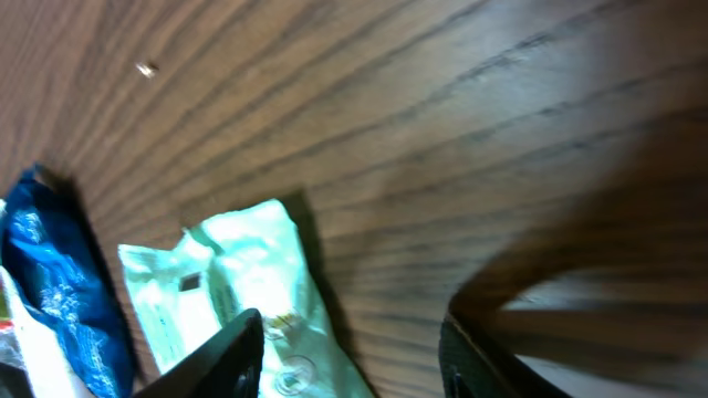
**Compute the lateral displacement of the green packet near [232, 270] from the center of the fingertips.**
left by 4.1 centimeters

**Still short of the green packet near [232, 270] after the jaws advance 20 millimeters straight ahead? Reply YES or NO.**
YES

